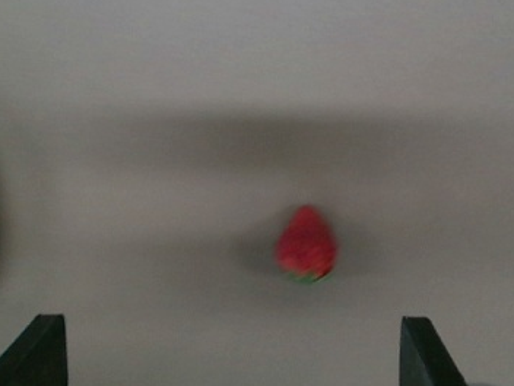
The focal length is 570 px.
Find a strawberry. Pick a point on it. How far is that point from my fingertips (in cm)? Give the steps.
Where the fingertips would meet: at (234, 328), depth ~ 16.4 cm
Strawberry: at (305, 247), depth ~ 28.2 cm
Forward = object depth - fingertip depth = 28.2 - 16.4 = 11.8 cm
Right of the fingertips ~ 2.8 cm
Down from the fingertips ~ 0.4 cm
Total distance = sqrt(forward**2 + right**2 + down**2) = sqrt(11.8**2 + 2.8**2 + 0.4**2) = 12.1 cm
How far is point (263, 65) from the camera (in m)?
0.29
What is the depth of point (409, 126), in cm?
29.5
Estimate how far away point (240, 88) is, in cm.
29.1
